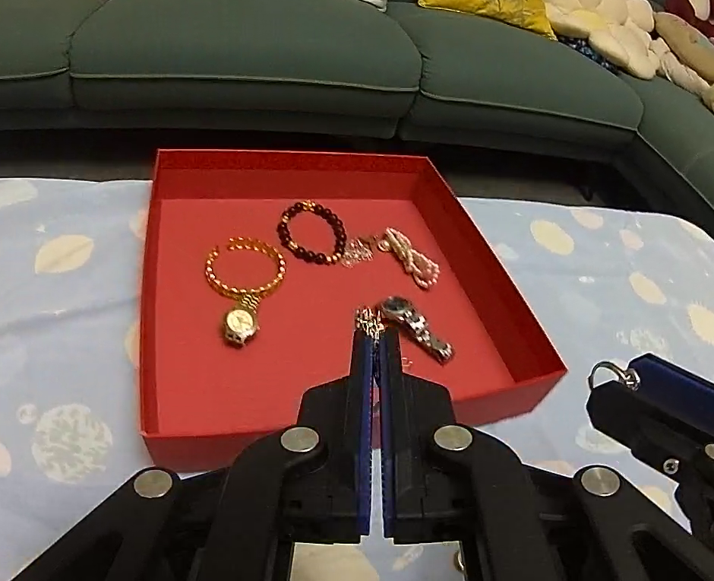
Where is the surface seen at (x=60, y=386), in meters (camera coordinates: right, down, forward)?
(-0.177, 0.063, 0.238)

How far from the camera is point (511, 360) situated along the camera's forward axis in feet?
1.042

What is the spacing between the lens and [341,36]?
829mm

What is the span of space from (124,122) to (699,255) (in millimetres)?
1003

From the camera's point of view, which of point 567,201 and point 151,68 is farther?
point 567,201

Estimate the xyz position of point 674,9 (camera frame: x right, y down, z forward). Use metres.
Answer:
(1.395, -1.181, 1.432)

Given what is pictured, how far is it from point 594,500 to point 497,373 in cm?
26.1

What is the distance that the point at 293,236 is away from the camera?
1.225 feet

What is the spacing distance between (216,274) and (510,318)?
21.0cm

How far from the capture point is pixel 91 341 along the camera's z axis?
10.41 inches

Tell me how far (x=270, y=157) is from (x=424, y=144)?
80.3 centimetres

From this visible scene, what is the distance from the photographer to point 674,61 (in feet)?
4.361

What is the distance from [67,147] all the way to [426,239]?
1.039m

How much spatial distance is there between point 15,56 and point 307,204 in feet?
2.387

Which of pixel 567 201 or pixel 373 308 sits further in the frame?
pixel 567 201

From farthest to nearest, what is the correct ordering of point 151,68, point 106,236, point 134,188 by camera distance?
point 151,68
point 134,188
point 106,236

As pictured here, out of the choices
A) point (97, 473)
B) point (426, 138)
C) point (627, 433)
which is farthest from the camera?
point (426, 138)

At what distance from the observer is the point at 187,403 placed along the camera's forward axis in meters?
0.255

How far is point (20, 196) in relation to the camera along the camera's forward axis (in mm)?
326

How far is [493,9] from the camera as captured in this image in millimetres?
1088

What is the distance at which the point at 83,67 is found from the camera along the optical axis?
0.683m

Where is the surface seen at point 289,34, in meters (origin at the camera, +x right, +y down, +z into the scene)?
(-0.134, -0.478, 0.791)

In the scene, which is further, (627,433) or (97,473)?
(97,473)
